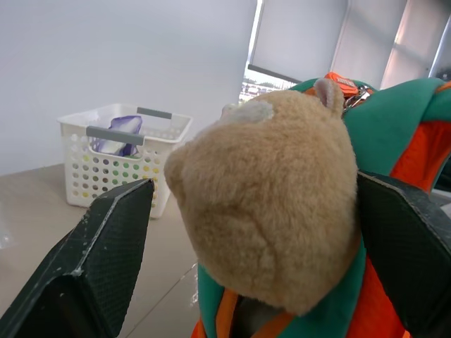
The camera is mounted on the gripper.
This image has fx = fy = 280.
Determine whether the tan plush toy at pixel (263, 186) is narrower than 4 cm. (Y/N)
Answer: N
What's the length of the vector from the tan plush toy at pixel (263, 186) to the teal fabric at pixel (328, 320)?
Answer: ~5.4 cm
